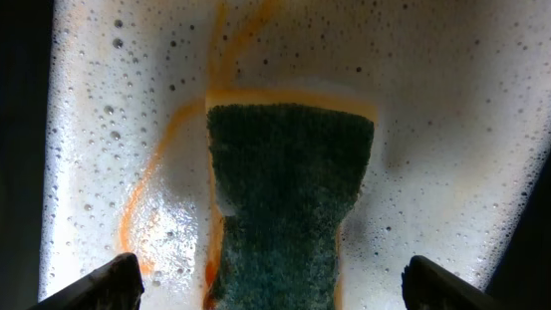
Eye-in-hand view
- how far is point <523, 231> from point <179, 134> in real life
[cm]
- 13.8 cm
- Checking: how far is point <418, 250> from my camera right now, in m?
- 0.130 m
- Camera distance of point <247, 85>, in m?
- 0.112 m
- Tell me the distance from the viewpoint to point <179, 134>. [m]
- 0.117 m
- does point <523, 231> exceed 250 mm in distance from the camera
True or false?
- false
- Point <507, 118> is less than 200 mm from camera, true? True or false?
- true
